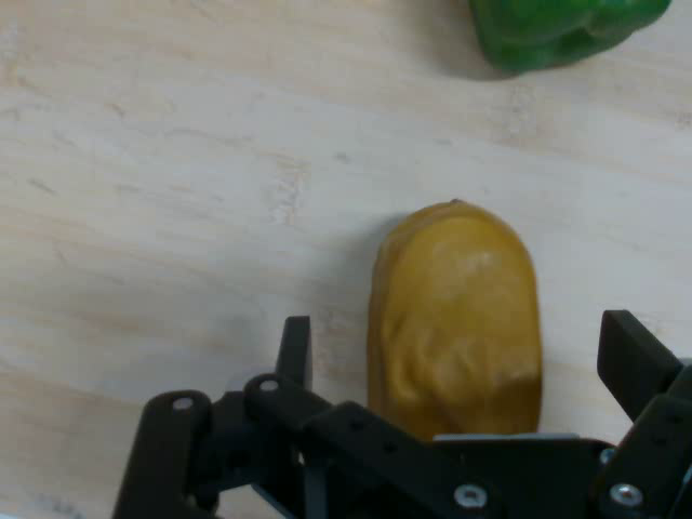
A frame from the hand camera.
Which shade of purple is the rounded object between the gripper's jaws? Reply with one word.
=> Yellow-brown
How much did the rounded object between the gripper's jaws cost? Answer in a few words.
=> Can't tell from the photo
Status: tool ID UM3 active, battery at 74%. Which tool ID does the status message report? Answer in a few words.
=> Tool ID UM3
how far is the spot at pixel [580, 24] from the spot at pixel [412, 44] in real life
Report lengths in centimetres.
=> 6.5
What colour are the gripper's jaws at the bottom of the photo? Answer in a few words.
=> They are black
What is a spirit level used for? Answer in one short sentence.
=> It checks whether a surface is level or upright.
